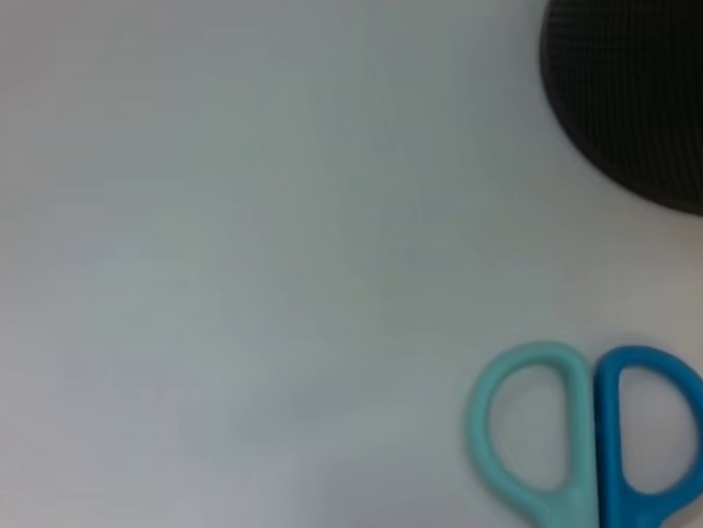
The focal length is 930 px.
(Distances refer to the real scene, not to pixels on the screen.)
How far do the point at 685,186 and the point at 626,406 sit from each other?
4.8cm

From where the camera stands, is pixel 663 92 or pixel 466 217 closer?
pixel 663 92

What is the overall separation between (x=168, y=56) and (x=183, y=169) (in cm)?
2.8

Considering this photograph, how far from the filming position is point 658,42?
0.558 ft

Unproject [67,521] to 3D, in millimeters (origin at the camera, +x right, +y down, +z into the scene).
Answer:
(-57, 51, 190)

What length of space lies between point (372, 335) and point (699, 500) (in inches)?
2.97

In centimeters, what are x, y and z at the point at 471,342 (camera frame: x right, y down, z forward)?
(2.6, 1.7, 20.2)

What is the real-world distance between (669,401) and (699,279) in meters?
0.028

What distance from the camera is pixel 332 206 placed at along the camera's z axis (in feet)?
0.684

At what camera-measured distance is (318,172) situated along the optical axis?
210 millimetres

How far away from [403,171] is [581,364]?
58 millimetres

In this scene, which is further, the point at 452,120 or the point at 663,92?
the point at 452,120

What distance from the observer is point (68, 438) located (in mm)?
194

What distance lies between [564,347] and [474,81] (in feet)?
0.213

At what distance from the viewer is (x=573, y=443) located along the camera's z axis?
0.195 metres

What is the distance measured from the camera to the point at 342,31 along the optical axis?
220mm

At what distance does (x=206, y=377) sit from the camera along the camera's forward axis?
0.198 meters

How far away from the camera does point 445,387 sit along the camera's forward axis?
0.653 feet

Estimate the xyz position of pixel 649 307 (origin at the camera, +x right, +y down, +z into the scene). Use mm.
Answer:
(65, 9, 205)

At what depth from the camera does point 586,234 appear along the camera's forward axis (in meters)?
0.209
